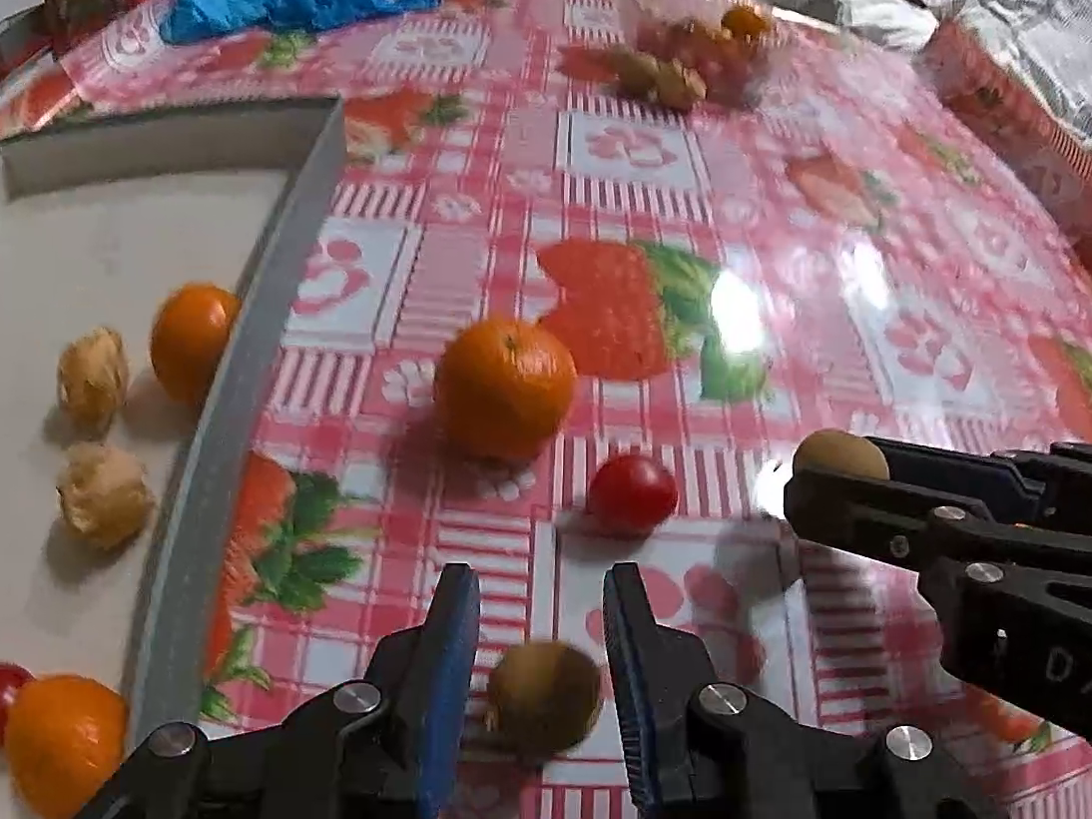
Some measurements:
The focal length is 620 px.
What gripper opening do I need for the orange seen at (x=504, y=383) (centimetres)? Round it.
about 4 cm
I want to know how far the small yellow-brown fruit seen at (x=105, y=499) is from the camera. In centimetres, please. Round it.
about 13 cm
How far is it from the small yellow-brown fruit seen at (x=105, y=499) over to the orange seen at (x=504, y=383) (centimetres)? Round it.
about 11 cm
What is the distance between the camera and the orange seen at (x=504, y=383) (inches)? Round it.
about 6 in
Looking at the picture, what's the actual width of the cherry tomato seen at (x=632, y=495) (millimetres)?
about 22 mm
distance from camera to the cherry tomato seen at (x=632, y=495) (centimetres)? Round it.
about 16 cm
